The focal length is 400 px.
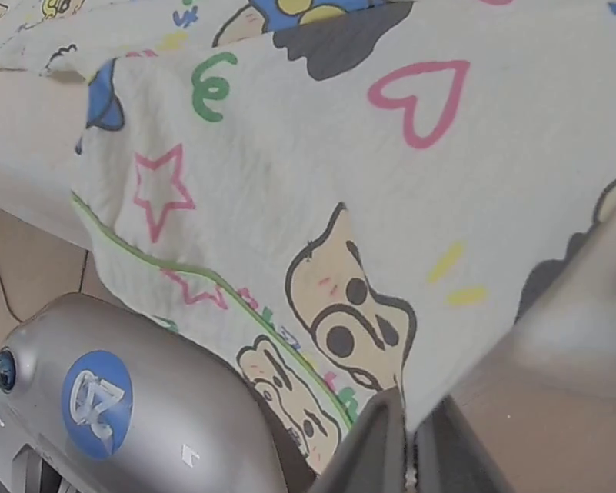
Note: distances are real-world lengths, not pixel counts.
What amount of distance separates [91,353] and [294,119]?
0.357m

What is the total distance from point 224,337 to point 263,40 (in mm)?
96

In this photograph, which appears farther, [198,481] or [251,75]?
[198,481]

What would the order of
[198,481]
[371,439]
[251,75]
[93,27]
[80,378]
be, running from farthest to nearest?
[80,378]
[198,481]
[93,27]
[251,75]
[371,439]

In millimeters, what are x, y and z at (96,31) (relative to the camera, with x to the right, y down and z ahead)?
(-91, -83, 144)

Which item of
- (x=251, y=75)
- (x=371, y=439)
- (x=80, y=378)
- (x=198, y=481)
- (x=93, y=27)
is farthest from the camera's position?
(x=80, y=378)

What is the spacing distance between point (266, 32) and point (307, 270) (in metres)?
0.070

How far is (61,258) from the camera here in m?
0.798

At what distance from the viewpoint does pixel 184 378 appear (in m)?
0.341

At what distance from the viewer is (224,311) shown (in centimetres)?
13.2

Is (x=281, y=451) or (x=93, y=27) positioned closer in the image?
(x=93, y=27)

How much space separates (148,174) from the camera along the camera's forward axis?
0.390ft

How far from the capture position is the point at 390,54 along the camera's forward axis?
0.089 meters

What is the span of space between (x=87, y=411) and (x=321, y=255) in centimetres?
34.2

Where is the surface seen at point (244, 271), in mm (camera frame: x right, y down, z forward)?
(-19, 8, 121)

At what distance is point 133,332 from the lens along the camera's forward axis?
14.76 inches

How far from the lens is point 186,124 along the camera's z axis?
113 mm

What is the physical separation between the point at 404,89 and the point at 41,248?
976mm

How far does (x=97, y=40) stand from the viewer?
141 mm

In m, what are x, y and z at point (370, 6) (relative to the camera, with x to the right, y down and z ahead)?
(0.015, -0.064, 0.094)

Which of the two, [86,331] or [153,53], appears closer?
[153,53]

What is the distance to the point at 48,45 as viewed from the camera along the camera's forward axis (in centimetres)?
16.0

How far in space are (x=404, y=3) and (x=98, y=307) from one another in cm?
42.0
